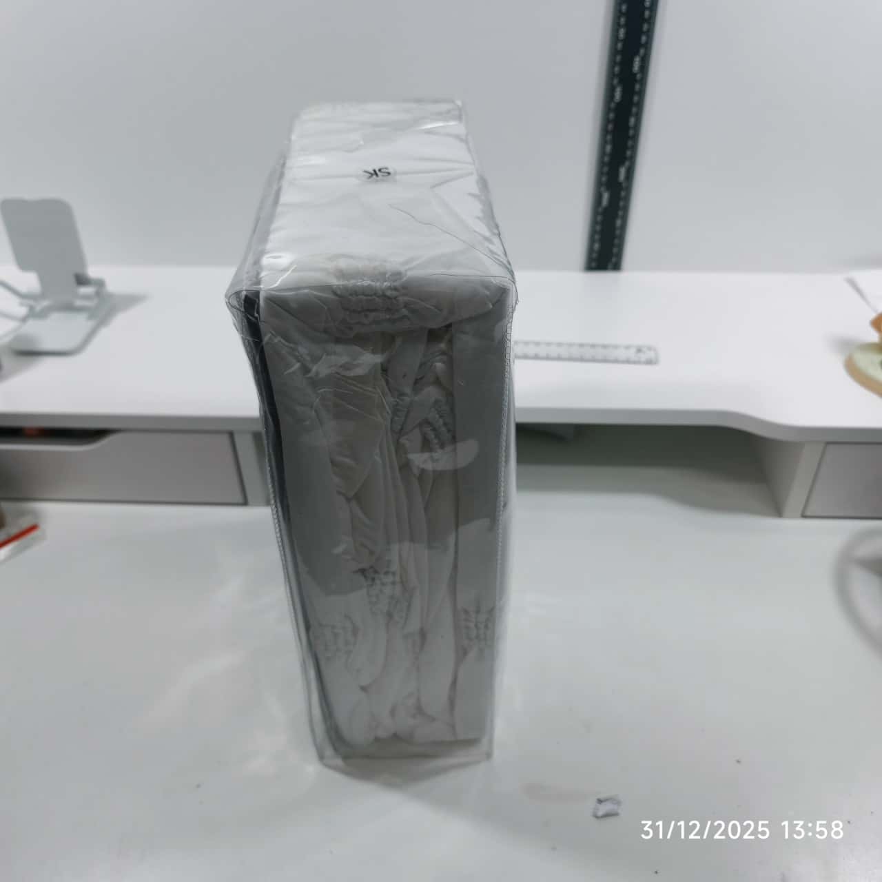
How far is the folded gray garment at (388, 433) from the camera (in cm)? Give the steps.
Edge pixels: (372, 103), (372, 758)
True size ≈ 40.0 cm
Size in pixels = 758 − 103 = 655 px
Focal length ≈ 780 px
Distance from the camera = focal length × true size / size in pixels = 780 × 40.0 / 655 = 47.6 cm
